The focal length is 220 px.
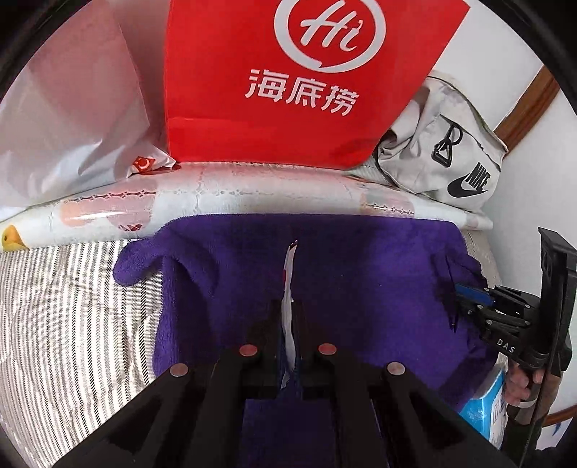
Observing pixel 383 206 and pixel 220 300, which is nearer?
pixel 220 300

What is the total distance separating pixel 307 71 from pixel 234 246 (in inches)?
5.61

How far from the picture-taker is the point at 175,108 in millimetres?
136

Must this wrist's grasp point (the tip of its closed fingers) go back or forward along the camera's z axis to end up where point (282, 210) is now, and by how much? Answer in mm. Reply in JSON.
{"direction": "forward", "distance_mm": 22}

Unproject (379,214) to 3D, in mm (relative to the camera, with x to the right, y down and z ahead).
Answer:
(86, -33, 187)

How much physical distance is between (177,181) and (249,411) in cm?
16.3

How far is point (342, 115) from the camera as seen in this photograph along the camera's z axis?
0.171 meters

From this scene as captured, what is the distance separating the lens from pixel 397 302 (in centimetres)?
18.9

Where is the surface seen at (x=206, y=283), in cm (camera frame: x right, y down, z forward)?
(-5.1, 2.2, 13.6)

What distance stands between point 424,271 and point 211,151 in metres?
0.263

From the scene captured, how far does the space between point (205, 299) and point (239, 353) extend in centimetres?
7.0

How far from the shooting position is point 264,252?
6.01 inches

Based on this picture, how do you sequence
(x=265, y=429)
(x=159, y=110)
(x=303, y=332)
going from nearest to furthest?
(x=303, y=332)
(x=265, y=429)
(x=159, y=110)

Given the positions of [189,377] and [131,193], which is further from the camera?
[131,193]

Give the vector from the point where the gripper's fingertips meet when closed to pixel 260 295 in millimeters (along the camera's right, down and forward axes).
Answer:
(-17, -3, 21)

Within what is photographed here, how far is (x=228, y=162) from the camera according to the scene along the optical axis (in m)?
0.201

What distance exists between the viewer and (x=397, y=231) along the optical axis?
19.8cm

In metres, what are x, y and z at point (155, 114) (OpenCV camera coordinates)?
(-0.115, -0.121, 0.145)

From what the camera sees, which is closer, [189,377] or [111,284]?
[189,377]

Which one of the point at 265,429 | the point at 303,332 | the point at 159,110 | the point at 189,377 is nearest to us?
the point at 189,377

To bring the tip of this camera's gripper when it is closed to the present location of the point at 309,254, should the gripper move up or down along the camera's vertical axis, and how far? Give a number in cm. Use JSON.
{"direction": "up", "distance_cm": 3.1}

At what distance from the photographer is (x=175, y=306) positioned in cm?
10.6

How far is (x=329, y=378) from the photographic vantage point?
6.7 cm

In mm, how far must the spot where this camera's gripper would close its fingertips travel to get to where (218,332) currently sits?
46

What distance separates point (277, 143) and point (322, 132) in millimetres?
44

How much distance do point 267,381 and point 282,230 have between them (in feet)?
0.341

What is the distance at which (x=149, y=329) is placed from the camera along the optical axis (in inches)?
4.84
